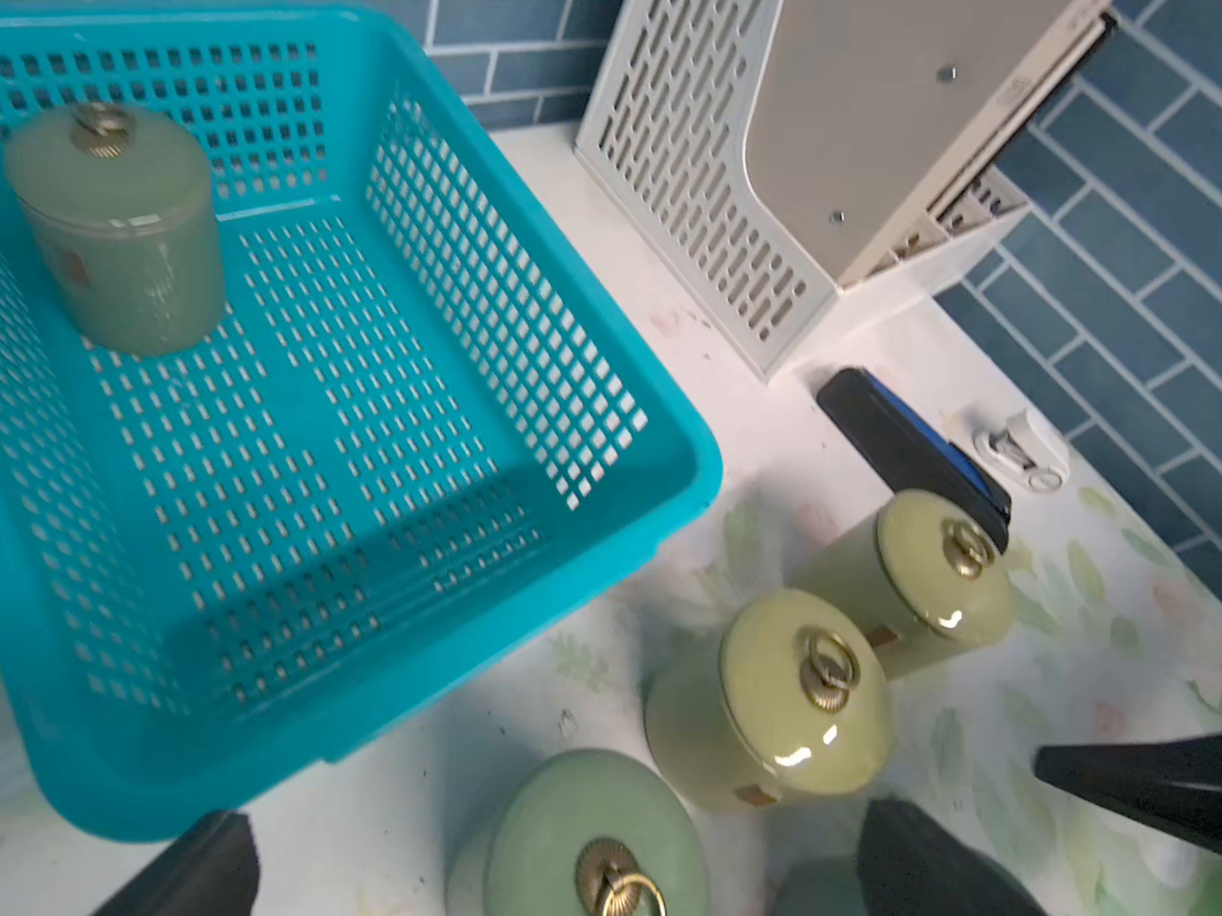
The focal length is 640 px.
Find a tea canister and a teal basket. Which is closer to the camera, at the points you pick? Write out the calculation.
Tea canister: pixel (104, 167), depth ≈ 28.6 cm
Teal basket: pixel (275, 524), depth ≈ 32.6 cm
Depths: 28.6 < 32.6
Answer: tea canister
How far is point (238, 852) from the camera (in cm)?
8.4
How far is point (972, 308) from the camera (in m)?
0.653
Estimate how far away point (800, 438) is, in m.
0.478
